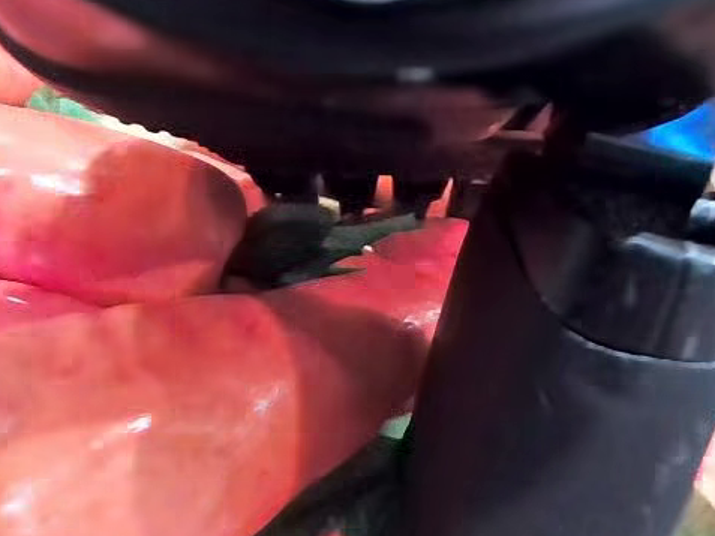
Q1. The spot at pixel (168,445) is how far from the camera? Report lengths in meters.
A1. 0.062 m.

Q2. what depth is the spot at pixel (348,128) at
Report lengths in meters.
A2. 0.057 m.

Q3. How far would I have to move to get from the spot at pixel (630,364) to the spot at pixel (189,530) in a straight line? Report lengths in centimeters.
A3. 6.0 cm.

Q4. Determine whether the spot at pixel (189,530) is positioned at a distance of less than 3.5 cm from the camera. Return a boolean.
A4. False

